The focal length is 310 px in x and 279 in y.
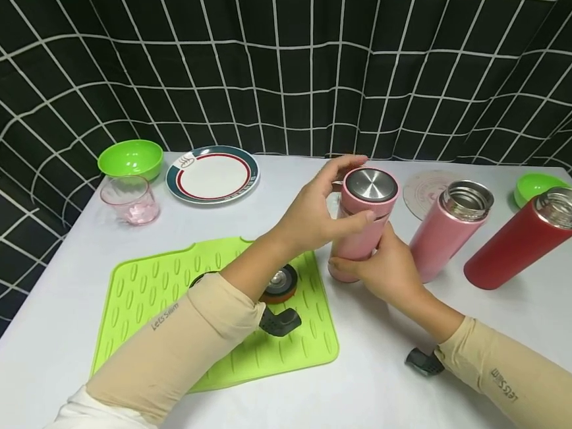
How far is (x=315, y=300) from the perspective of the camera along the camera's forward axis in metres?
0.477

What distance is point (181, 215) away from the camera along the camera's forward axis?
603 mm

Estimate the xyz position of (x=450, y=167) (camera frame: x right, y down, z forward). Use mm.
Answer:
(365, -116, 663)

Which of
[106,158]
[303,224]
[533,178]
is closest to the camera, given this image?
[303,224]

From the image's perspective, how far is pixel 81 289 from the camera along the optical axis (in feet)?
1.676

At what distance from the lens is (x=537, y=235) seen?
1.182 ft

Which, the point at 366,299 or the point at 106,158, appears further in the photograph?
the point at 106,158

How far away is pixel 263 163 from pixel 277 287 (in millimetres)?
322

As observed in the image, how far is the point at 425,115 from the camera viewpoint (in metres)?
0.576

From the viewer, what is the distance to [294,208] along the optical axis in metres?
0.354

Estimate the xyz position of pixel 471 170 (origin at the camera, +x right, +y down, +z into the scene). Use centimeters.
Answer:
(40.8, -10.7, 65.0)

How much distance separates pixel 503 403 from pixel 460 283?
0.216 meters

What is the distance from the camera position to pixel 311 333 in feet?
1.457

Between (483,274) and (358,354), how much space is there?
239 mm

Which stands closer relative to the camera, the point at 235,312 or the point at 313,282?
the point at 235,312

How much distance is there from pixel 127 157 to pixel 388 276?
0.551m

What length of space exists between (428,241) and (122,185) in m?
0.508

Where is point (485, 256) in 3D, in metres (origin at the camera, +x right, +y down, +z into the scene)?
(0.307, 0.072, 0.450)

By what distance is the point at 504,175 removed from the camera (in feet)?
2.053

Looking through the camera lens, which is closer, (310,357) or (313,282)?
(310,357)

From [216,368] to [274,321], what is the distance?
130 millimetres

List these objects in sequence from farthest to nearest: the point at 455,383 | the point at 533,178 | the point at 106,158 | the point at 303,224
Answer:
the point at 106,158 > the point at 533,178 > the point at 455,383 > the point at 303,224

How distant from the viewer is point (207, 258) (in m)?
0.536
